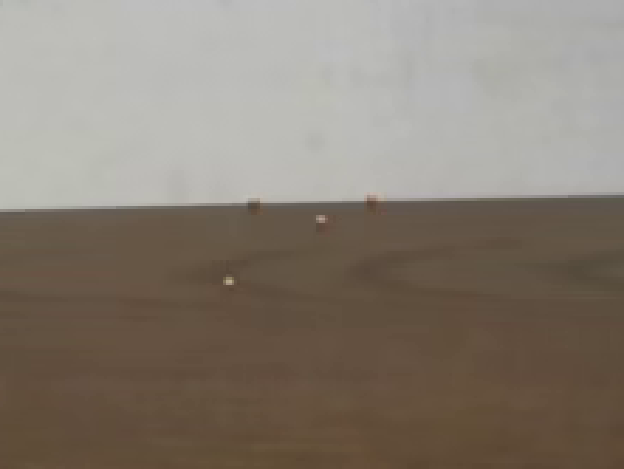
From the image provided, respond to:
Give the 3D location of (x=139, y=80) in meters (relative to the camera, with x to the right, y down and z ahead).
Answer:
(-0.108, -0.095, 0.573)

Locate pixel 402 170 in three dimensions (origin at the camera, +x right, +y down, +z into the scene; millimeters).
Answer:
(54, -39, 613)

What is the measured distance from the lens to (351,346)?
45.9 cm

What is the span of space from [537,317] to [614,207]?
0.154 m

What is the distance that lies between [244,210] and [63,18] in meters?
0.165

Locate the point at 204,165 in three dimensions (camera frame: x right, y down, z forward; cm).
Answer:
(-7.1, -4.4, 60.0)

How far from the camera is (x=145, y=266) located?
1.747 ft

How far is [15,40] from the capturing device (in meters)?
0.557

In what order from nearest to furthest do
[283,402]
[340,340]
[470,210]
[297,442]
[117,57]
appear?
[297,442], [283,402], [340,340], [117,57], [470,210]

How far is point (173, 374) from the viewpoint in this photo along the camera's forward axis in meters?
0.430

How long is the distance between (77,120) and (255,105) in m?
0.113

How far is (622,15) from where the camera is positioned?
1.915 ft

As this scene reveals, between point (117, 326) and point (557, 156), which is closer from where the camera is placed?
point (117, 326)

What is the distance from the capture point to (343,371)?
43.8cm

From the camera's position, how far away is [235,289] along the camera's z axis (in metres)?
0.509

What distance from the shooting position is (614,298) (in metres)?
0.506

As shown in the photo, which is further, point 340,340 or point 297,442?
point 340,340

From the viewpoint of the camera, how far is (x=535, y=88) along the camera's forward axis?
59.7cm

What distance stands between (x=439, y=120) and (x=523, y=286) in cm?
13.2

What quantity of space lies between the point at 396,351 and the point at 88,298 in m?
0.168

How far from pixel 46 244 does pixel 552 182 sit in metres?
0.320

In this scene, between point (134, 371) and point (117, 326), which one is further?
point (117, 326)

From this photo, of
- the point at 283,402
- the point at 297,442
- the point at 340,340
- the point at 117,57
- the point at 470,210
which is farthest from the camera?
the point at 470,210
